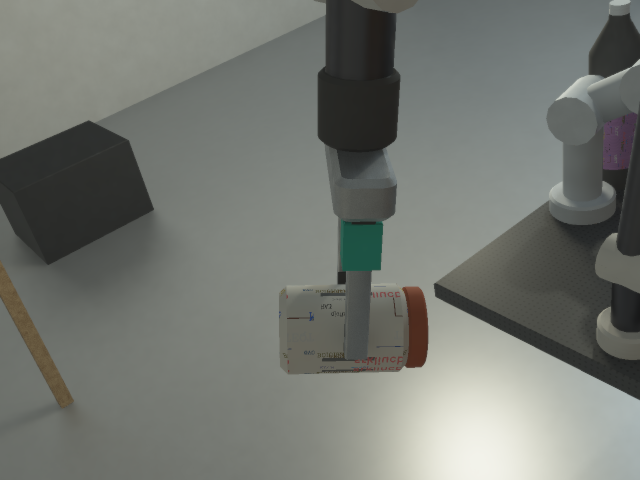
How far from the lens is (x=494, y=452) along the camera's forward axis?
169.8cm

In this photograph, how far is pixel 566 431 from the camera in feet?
5.61

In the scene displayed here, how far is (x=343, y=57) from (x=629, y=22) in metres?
0.84

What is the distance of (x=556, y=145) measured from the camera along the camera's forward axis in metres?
2.87

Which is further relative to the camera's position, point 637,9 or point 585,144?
point 637,9

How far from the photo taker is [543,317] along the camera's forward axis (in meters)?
1.01

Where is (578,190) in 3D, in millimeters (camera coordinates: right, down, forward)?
(417, -80, 1160)

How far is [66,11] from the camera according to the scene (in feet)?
12.46

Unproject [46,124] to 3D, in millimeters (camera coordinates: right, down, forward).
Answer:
(-1485, -627, 3901)

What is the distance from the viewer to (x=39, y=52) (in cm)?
376.5

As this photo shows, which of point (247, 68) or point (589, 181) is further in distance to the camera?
point (247, 68)

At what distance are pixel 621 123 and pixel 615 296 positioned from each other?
403 mm

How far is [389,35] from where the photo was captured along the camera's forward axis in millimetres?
451

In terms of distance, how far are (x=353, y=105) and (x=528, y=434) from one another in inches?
57.44

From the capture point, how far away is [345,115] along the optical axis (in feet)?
1.53

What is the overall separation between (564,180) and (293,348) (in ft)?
2.56

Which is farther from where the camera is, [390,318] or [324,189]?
[324,189]
